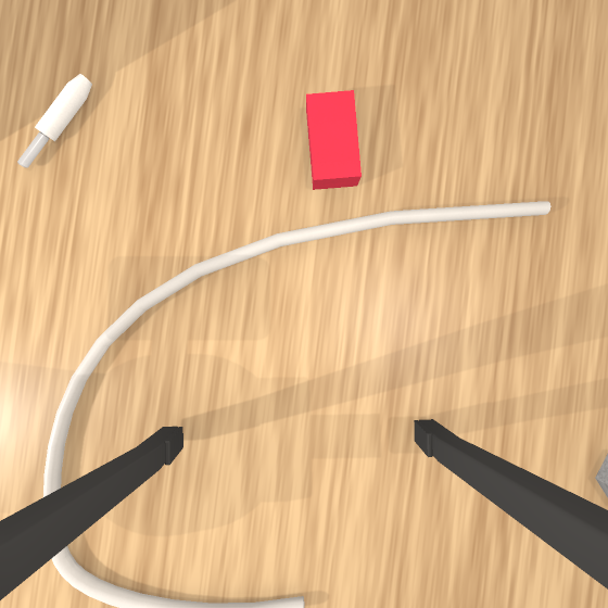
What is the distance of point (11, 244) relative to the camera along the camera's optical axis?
0.14 meters

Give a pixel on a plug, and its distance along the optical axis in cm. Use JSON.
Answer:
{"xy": [58, 116], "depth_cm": 13.8}

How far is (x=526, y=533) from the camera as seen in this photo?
14.0 cm

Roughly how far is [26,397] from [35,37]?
17.3 centimetres

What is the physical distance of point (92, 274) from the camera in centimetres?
14.3

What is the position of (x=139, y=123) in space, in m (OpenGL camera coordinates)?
(-0.079, 0.087, -0.145)

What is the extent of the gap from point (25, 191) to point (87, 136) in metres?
0.04

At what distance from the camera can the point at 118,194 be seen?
14.4 centimetres

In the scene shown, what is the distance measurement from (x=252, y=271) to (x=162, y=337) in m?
0.05

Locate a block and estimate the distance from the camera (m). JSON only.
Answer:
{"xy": [333, 139], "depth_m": 0.133}

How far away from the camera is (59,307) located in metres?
0.14

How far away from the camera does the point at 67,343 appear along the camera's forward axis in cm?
14.3

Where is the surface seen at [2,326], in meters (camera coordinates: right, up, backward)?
(-0.142, -0.011, -0.143)

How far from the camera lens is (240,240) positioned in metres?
0.14

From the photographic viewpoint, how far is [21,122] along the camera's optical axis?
145 mm

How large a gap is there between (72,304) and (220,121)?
112mm
